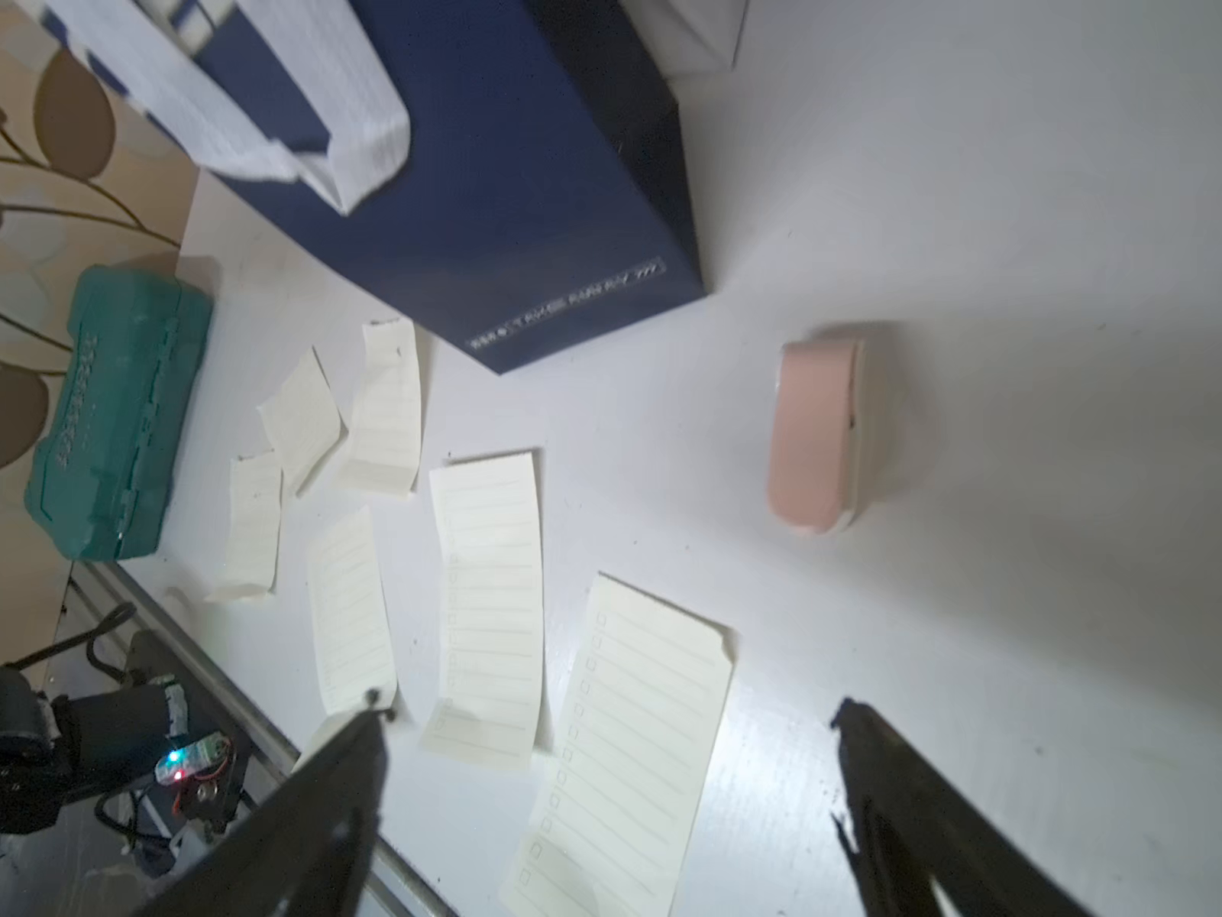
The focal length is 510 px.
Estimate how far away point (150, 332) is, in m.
0.451
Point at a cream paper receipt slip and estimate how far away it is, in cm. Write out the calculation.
Position in the image: (600, 857)
Endpoints: (556, 745), (702, 789)
Size in the image = √((702 - 556)² + (789 - 745)²) = 152 px
Physical size ≈ 6.9 cm
Depth = focal length · physical size / size in the image = 510 · 6.9 / 152 = 23.2 cm
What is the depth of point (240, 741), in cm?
36.4
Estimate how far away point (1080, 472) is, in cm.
15.9
